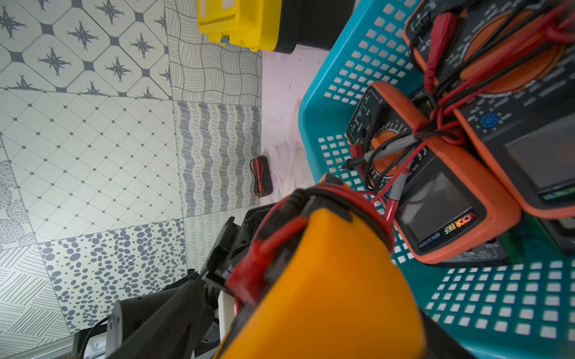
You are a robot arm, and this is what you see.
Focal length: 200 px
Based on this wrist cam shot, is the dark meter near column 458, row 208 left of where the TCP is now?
no
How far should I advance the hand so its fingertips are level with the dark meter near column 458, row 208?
5.8 cm
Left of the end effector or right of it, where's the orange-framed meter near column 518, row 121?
right
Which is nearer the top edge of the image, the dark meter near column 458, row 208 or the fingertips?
the dark meter near column 458, row 208
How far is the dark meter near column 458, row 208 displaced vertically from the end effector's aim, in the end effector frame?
0.3 cm up
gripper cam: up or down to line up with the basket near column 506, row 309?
down
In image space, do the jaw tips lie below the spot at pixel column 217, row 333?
no
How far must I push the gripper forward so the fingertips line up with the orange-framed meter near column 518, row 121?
6.3 cm
